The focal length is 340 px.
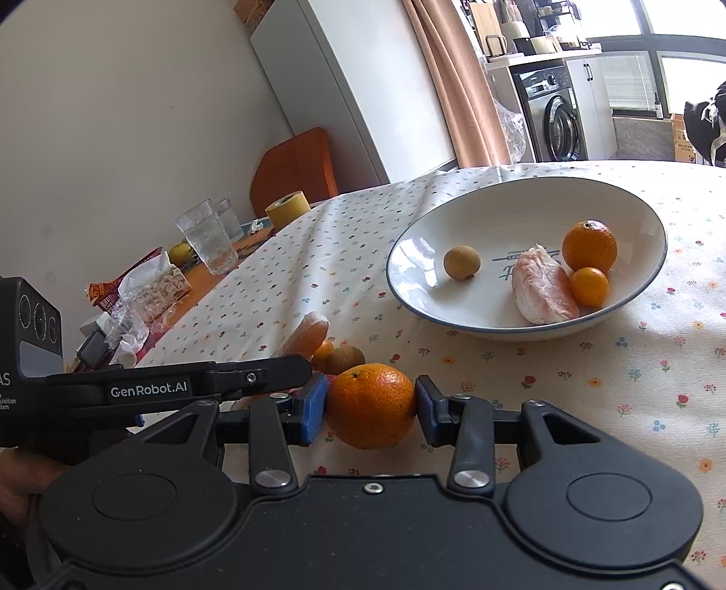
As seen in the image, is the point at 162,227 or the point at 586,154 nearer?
the point at 162,227

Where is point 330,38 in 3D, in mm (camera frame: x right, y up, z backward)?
(-129, 792, -795)

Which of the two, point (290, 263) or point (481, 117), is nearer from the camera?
point (290, 263)

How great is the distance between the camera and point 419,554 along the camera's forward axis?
0.040 metres

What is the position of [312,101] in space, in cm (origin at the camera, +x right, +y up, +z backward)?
(-21.9, 71.8, -106.5)

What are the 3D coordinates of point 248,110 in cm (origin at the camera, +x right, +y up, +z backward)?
(-52.8, 80.3, -120.1)

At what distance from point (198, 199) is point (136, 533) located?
4.643 feet

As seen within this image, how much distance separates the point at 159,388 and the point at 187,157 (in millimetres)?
1349

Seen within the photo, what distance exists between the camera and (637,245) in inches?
6.79

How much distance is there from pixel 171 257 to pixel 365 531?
901mm

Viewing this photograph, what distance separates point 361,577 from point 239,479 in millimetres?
177

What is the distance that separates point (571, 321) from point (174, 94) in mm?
1512

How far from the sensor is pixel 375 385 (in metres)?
0.120

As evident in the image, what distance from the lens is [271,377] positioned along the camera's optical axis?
160 mm

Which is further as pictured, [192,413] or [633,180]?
[633,180]

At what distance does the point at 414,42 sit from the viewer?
0.943 m

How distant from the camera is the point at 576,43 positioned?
1.529 m

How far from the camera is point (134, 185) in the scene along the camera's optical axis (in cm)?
102.0

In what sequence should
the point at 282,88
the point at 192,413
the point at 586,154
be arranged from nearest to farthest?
the point at 192,413, the point at 282,88, the point at 586,154

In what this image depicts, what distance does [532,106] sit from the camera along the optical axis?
129.7cm

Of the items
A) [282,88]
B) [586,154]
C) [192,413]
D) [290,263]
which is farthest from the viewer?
[586,154]

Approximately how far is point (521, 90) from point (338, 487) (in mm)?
1708

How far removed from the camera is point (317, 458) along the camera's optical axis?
0.176 meters
